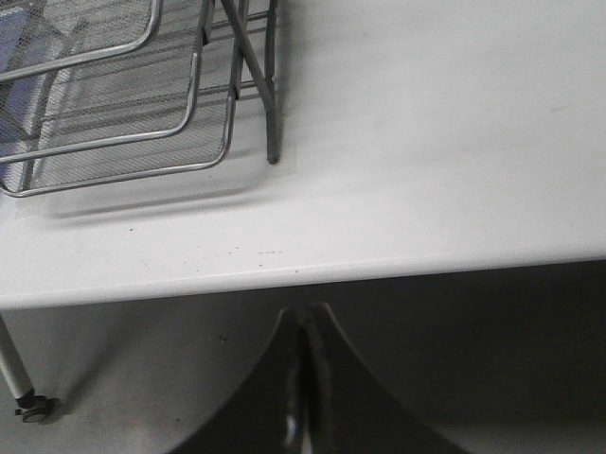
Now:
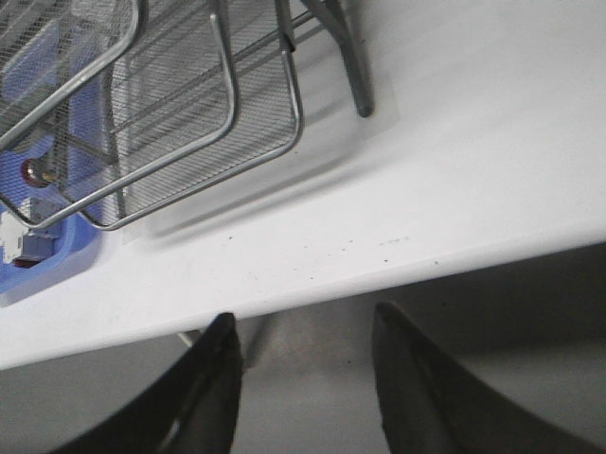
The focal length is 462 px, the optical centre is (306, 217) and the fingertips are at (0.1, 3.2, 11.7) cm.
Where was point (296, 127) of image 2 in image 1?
[222, 151]
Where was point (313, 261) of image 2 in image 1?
[202, 258]
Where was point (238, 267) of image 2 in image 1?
[131, 254]
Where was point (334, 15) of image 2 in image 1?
[269, 90]
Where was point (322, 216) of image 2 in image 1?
[218, 226]
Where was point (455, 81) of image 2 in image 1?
[338, 157]
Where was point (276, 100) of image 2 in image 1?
[207, 133]
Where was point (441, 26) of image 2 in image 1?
[337, 121]
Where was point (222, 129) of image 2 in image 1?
[170, 130]
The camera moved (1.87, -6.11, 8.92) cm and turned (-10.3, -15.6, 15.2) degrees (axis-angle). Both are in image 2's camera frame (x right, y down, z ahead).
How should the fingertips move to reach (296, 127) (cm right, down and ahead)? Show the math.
Same point in image 1: (222, 151)
Lens distortion: small
With the camera's turn undone = (222, 151) rotated by (10.3, 15.6, -15.2) degrees = (321, 74)
Disparity in y = 74 - 127 = -53 px
Pixels from centre = 74 - 217 = -143 px
Depth = (focal length * move down - pixels from centre * move ahead) / disparity = (462 * (-6.11) - (-143) * 8.92) / (-53) = (-2822.82 - (-1275.56)) / (-53) = -1547.26 / (-53) = 29.2 cm
Right of the camera = (x - centre x) * depth / focal length = (296 - 306) * 29.2 / 462 = -0.6 cm
Down from the camera = (y - centre y) * depth / focal length = (127 - 217) * 29.2 / 462 = -5.7 cm
From the fingertips = (right, down, depth) - fingertips = (-0.6, -5.7, 29.2) - (0.1, 3.2, 11.7) = (-0.7, -8.9, 17.5) cm
If I closed now, would that point be between the fingertips? no
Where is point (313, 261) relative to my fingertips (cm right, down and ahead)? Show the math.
Same point in image 1: (202, 258)
Lens distortion: small
With the camera's turn undone = (202, 258) rotated by (10.3, 15.6, -15.2) degrees = (332, 184)
Disparity in y = 184 - 261 = -77 px
Pixels from centre = 184 - 217 = -33 px
Depth = (focal length * move down - pixels from centre * move ahead) / disparity = (462 * (-6.11) - (-33) * 8.92) / (-77) = (-2822.82 - (-294.36)) / (-77) = -2528.46 / (-77) = 32.8 cm
Right of the camera = (x - centre x) * depth / focal length = (313 - 306) * 32.8 / 462 = 0.5 cm
Down from the camera = (y - centre y) * depth / focal length = (261 - 217) * 32.8 / 462 = 3.1 cm
From the fingertips = (right, down, depth) - fingertips = (0.5, 3.1, 32.8) - (0.1, 3.2, 11.7) = (0.4, -0.1, 21.1) cm
If I closed now, would that point be between the fingertips? no
